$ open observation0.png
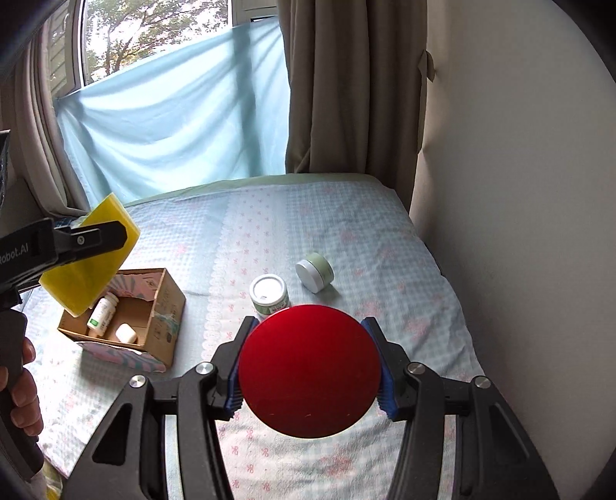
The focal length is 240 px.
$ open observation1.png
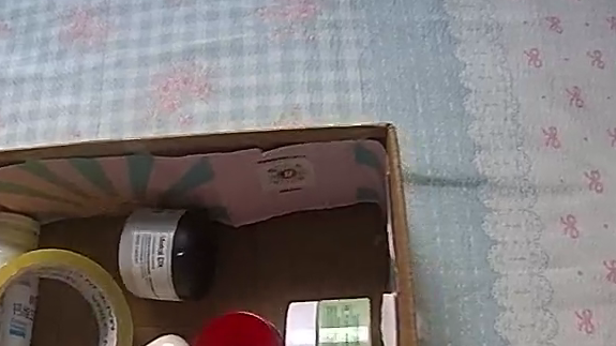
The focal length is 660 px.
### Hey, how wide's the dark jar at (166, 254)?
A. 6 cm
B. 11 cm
A. 6 cm

